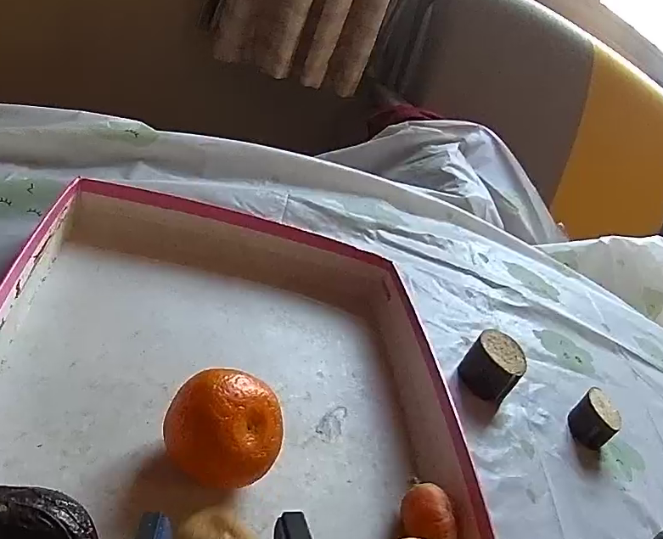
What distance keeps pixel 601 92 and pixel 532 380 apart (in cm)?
102.9

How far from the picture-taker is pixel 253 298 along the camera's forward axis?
0.271m

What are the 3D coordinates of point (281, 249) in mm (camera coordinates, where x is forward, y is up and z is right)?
(292, 11, -28)

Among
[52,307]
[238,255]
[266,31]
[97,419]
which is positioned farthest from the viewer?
[266,31]

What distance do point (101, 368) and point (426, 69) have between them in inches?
39.19

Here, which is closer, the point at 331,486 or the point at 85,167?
the point at 331,486

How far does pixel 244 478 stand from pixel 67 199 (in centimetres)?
17.1

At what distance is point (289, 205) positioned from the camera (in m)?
0.371

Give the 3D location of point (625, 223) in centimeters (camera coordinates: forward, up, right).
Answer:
(118.9, 15.6, 75.5)

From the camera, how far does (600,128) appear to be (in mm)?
1094

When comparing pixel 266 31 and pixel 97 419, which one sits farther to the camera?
pixel 266 31

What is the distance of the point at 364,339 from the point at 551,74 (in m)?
1.020

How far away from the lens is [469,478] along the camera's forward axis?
186 mm

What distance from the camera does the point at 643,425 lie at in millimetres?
353

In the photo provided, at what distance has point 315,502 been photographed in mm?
179

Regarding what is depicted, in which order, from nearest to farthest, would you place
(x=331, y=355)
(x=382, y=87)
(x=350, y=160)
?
(x=331, y=355)
(x=350, y=160)
(x=382, y=87)

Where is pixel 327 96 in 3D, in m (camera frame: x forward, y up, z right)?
(1.187, 0.409, 0.005)

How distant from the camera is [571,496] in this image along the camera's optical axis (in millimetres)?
250

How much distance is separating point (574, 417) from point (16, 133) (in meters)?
0.429

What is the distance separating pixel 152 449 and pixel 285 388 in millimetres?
72

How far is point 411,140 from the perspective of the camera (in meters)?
0.792

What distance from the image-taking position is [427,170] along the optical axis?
73.1cm
